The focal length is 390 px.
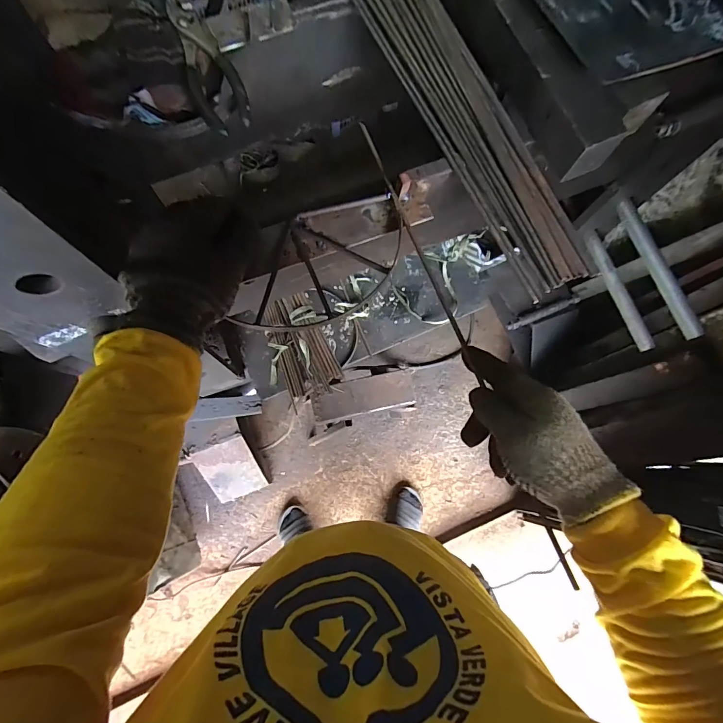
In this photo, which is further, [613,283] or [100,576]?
[613,283]

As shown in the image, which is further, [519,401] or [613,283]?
[613,283]

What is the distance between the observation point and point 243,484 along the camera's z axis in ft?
3.775

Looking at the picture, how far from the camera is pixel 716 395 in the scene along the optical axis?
835 millimetres

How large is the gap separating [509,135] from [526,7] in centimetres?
11.5

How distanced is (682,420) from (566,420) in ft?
2.690

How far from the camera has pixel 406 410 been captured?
4.402 feet

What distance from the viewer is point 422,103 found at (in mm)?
460

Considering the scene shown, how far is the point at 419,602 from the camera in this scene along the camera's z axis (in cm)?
27.6

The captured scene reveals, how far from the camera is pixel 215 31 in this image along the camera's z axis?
46.6cm

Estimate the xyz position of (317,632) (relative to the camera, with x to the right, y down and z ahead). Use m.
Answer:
(-0.030, 0.182, 0.247)

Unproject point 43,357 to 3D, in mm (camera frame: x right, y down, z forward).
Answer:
(-365, -3, 432)

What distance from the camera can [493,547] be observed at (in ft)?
4.106

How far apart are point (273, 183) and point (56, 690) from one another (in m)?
1.567

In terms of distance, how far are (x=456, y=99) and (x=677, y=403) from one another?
0.821 m

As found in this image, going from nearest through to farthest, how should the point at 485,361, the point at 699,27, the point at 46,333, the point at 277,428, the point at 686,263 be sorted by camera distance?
the point at 485,361
the point at 46,333
the point at 699,27
the point at 686,263
the point at 277,428

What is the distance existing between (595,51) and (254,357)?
79.0cm

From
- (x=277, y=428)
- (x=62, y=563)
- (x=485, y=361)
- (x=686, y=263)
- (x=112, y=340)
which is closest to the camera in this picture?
(x=62, y=563)

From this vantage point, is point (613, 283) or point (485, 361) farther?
point (613, 283)

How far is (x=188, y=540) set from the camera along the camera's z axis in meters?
1.101

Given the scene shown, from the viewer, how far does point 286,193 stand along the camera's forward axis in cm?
154.0

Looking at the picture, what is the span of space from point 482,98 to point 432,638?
523 millimetres

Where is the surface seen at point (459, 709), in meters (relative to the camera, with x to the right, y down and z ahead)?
(0.049, 0.176, 0.187)
